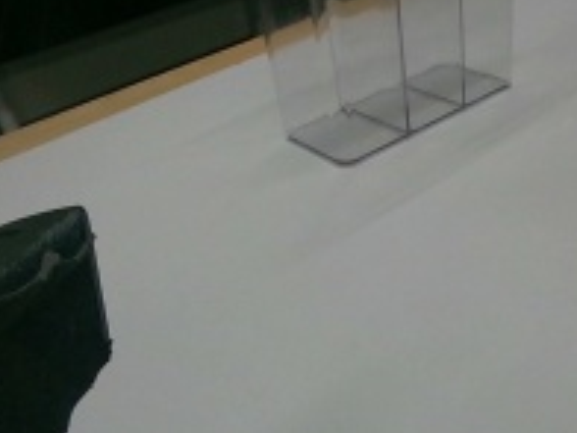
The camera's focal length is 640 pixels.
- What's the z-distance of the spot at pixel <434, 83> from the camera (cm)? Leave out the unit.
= 33.4
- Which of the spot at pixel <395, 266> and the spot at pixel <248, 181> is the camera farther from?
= spot at pixel <248, 181>
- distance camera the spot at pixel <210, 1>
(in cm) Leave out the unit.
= 188.9
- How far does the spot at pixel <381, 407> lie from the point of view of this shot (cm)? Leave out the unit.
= 19.0
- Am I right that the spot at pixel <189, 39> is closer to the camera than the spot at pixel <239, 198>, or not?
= no
